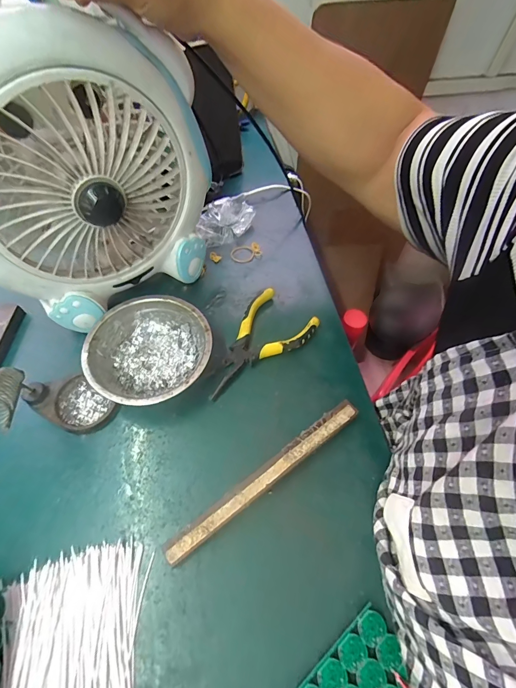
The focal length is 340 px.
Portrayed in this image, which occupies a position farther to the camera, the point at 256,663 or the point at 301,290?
the point at 301,290

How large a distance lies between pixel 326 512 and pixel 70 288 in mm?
336

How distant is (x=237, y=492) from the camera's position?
29.9cm

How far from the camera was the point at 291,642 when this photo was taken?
258mm

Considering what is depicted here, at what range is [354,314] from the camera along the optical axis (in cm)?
87.9

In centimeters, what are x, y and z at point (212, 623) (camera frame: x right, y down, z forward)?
(-3.6, 22.1, 26.4)

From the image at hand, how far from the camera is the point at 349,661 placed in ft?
0.81

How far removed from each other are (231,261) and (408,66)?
0.57 meters

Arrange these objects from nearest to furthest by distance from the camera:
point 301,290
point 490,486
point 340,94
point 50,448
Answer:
1. point 490,486
2. point 340,94
3. point 50,448
4. point 301,290

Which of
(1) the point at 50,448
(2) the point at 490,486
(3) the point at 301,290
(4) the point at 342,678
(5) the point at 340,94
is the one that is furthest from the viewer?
(3) the point at 301,290

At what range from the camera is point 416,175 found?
0.844 feet

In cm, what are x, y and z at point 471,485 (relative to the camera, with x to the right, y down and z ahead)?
(12.1, 8.0, 19.0)

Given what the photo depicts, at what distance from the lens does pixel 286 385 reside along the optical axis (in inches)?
14.37

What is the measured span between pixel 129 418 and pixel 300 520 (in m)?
0.19

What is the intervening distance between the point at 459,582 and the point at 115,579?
25.2 centimetres

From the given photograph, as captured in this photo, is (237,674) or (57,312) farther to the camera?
(57,312)

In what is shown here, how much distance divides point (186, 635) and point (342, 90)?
1.488ft

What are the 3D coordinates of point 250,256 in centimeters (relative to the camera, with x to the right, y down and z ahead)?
(-1.0, -12.1, 46.4)

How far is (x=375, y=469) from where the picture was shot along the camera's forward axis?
324mm

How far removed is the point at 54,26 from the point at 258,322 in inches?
11.72

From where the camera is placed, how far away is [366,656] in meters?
0.25

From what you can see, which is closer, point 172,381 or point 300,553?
point 300,553

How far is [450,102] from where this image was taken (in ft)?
2.08
